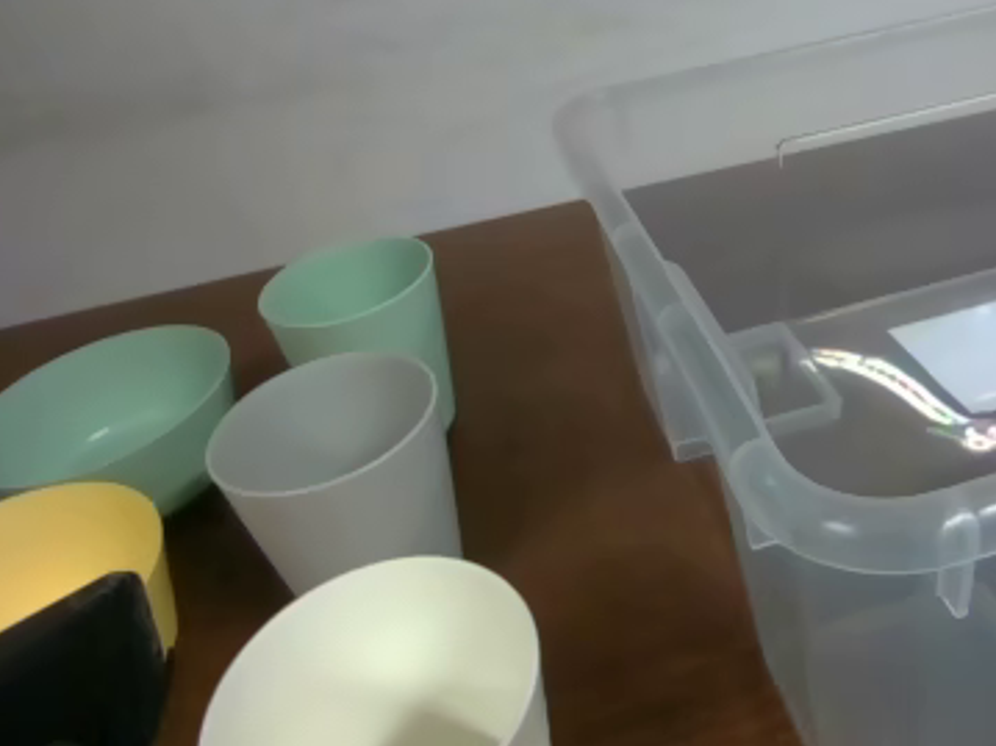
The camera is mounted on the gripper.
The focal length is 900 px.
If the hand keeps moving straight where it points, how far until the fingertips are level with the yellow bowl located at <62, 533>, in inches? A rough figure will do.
about 8 in

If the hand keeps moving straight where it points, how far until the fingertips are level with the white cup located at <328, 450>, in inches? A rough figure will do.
about 8 in

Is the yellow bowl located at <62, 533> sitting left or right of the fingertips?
left

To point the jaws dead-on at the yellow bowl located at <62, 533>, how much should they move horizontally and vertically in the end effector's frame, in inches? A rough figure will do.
left 8 in and down 6 in

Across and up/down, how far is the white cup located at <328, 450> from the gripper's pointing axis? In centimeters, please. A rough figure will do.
left 10 cm and down 12 cm

